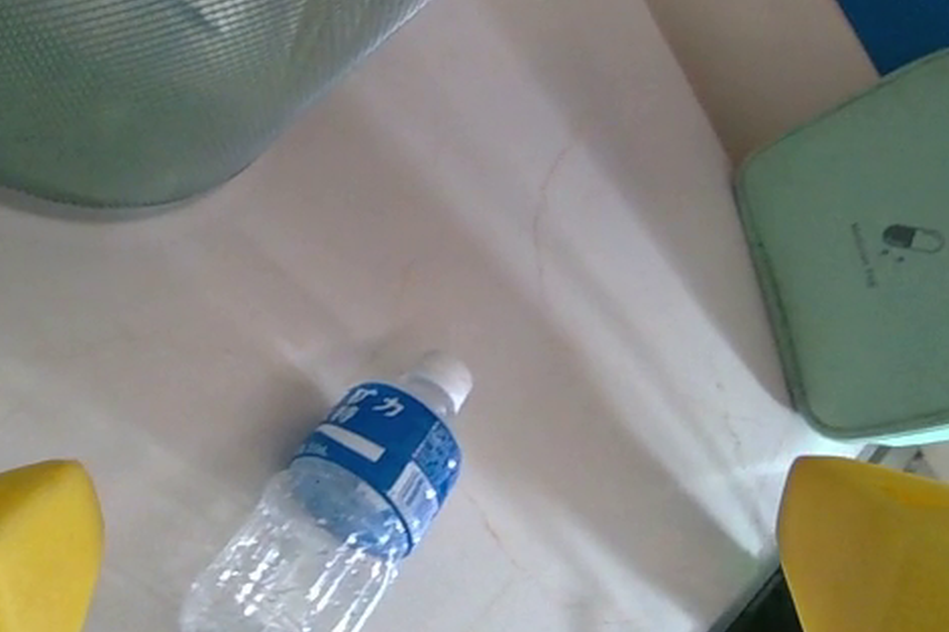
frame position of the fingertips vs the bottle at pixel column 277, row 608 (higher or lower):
Higher
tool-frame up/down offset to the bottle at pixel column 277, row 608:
Down 20 cm
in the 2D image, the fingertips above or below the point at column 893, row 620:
Above
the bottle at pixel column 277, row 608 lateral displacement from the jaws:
Left 6 cm
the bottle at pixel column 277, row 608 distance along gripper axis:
14 cm
